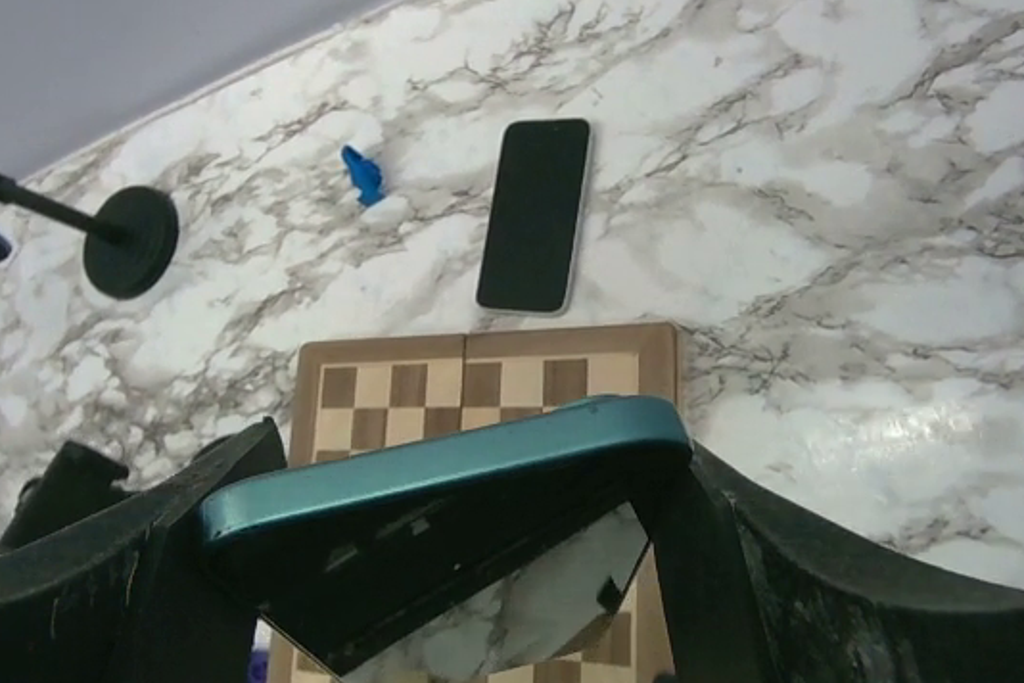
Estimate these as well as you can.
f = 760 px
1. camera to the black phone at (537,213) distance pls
Approximately 21.3 in
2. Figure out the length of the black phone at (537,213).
Approximately 5.7 in
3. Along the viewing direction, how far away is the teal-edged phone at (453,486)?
Approximately 4.1 in
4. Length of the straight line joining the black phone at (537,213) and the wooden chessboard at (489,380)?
Approximately 5.0 in
